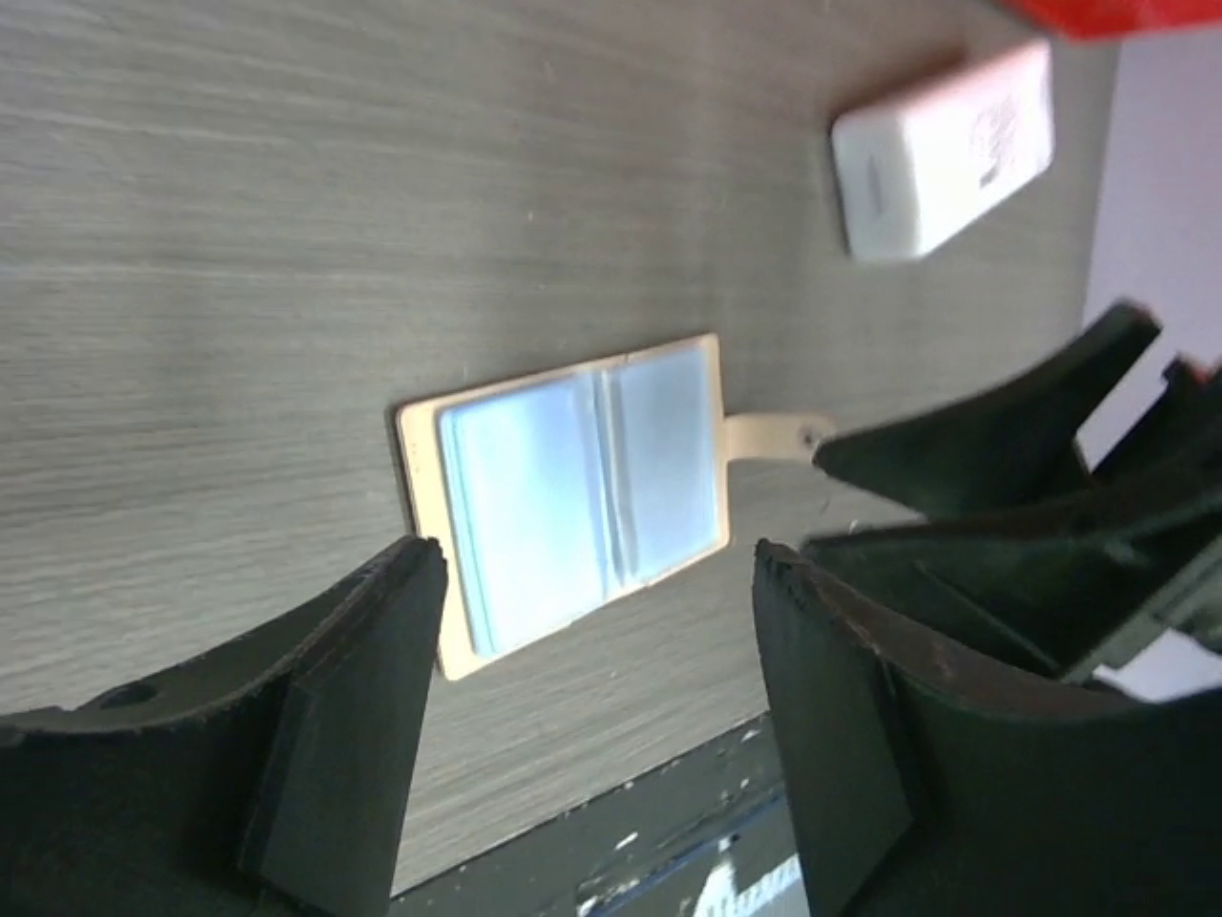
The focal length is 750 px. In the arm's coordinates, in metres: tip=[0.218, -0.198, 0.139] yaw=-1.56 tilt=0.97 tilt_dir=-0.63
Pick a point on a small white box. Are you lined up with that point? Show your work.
Small white box: pixel (936, 153)
Going straight down, the gripper lands at: (346, 475)
Error right in the picture ≈ 0.278 m
Error up in the picture ≈ 0.134 m
Picture right, in the arm's axes = (cos(yaw), sin(yaw)) = (cos(-1.56), sin(-1.56)) = (0.011, -1.000)
Picture up, in the arm's axes = (-sin(yaw), cos(yaw)) = (1.000, 0.011)
Move = error right × picture right + error up × picture up = 0.278 × (0.011, -1.000) + 0.134 × (1.000, 0.011) = (0.137, -0.277) m
Target = tip + move = (0.218, -0.198) + (0.137, -0.277) = (0.355, -0.475) m
Length of the move = √(0.137² + (-0.277)²) = 0.309 m
Lined up (within 0.02 m)? 0.309 ≥ 0.02, so no
